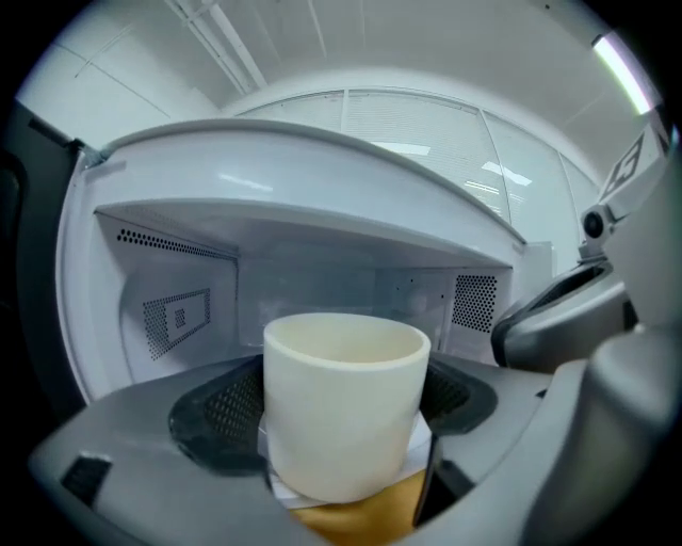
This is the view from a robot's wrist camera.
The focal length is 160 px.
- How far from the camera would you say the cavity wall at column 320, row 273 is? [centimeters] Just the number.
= 32.9
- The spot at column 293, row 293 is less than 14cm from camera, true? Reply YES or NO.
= NO
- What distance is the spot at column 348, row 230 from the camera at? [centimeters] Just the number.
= 6.8
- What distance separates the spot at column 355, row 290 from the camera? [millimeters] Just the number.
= 351
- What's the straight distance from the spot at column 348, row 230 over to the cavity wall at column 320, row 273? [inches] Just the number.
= 10.5
